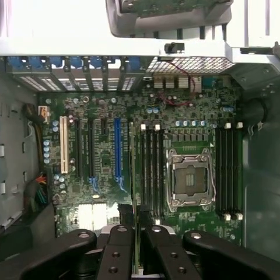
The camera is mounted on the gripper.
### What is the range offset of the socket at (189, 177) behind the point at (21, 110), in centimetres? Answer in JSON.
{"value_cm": 9.6}

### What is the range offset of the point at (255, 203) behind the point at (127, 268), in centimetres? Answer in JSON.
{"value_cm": 29.3}

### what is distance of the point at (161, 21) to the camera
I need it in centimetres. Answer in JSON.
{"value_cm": 37.8}

